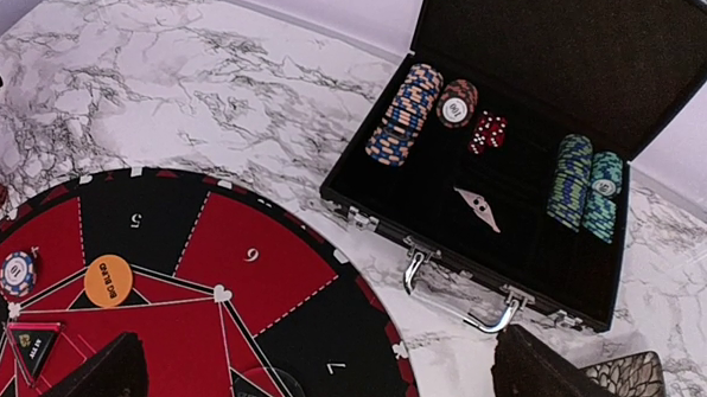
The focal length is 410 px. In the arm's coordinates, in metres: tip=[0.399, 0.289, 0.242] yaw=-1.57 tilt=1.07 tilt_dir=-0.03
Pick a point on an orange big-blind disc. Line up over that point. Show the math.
Orange big-blind disc: pixel (109, 274)
Where the gripper would land: (305, 389)
Gap right in the picture ≈ -0.174 m
Gap up in the picture ≈ 0.086 m
Picture right, in the arm's axes = (cos(yaw), sin(yaw)) = (cos(-1.57), sin(-1.57)) = (0.001, -1.000)
Picture up, in the arm's axes = (-sin(yaw), cos(yaw)) = (1.000, 0.001)
Move = gap right × picture right + gap up × picture up = -0.174 × (0.001, -1.000) + 0.086 × (1.000, 0.001) = (0.086, 0.174) m
Target = tip + move = (0.399, 0.289) + (0.086, 0.174) = (0.485, 0.463) m
Distance to move = √(0.086² + 0.174²) = 0.194 m
Already lined up (within 0.02 m)? 0.194 ≥ 0.02, so no
